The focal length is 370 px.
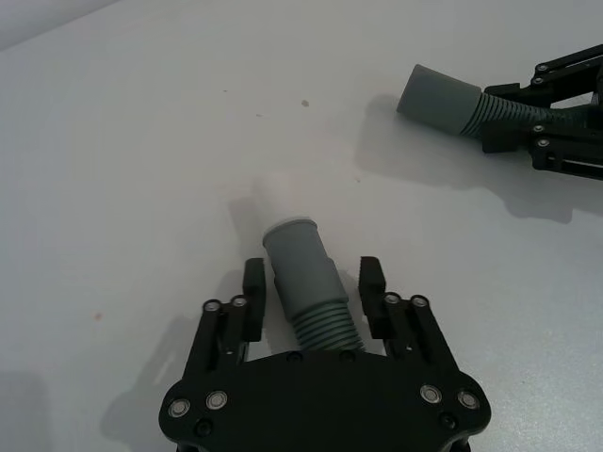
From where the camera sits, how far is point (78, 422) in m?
0.112

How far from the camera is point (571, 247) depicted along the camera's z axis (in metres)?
0.179

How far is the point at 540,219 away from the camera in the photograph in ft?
0.605

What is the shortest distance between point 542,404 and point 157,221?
6.30 inches

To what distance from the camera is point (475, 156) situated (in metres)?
0.195

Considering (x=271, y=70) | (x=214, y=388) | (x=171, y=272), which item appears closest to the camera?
(x=214, y=388)

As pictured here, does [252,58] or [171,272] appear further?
[252,58]

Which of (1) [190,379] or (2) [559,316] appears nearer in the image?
(1) [190,379]

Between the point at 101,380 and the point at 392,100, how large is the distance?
0.610 feet

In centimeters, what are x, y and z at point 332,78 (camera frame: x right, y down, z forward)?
(1.7, -8.1, 20.1)

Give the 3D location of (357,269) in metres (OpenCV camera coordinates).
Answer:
(0.023, 0.017, 0.147)

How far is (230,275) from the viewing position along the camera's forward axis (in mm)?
141

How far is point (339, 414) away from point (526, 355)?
99 millimetres

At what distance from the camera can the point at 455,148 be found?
0.195 m

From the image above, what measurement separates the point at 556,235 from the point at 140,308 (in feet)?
0.627

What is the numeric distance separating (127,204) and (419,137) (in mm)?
144

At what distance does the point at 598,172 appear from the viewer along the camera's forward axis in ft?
0.507

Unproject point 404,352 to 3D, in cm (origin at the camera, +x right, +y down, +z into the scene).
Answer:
(3.1, 3.7, 11.0)

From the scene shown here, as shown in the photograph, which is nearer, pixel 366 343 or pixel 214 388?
pixel 214 388

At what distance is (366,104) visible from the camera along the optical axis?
196mm

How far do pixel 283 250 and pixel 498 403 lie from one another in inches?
3.79

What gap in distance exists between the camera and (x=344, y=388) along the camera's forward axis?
0.301 ft

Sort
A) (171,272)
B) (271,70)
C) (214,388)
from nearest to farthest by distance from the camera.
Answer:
(214,388) → (171,272) → (271,70)
